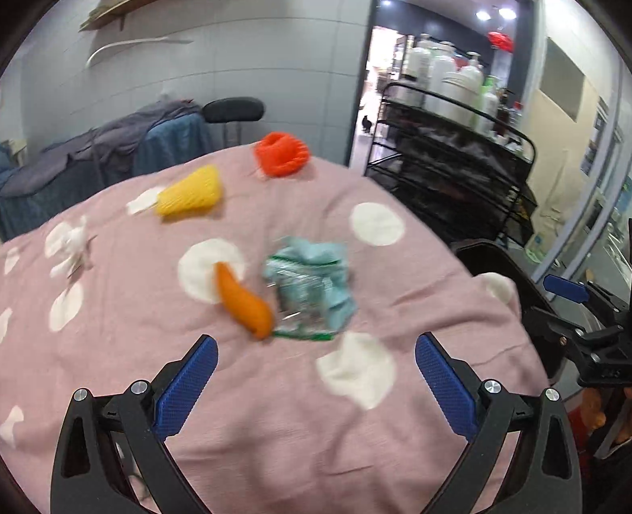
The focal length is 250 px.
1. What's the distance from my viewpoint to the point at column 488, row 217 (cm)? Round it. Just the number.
60
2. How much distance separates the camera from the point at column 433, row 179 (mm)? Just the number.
681
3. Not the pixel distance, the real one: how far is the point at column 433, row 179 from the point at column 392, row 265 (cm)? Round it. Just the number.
58
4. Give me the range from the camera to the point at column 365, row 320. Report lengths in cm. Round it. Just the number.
21
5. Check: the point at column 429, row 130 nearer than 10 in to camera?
no
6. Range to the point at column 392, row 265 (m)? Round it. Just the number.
0.24
